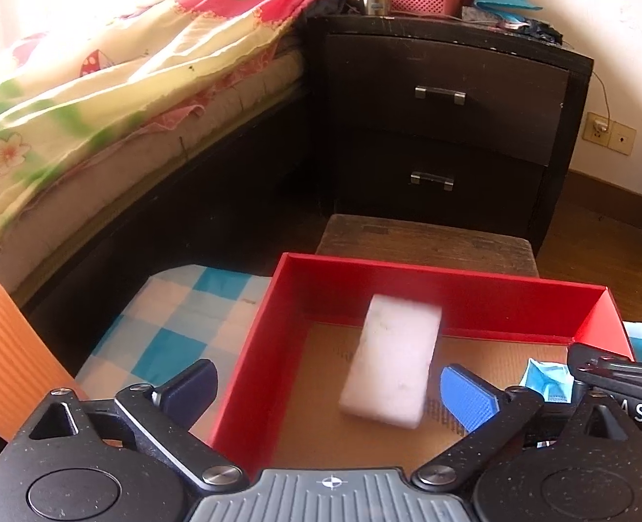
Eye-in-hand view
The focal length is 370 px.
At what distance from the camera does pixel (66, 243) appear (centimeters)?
30.9
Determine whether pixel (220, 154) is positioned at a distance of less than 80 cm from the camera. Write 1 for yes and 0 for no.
1
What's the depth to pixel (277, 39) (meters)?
0.539
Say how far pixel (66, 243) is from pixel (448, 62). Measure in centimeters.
61.6
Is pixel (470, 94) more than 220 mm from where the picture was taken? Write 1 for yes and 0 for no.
1
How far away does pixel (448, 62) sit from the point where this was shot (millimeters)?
532
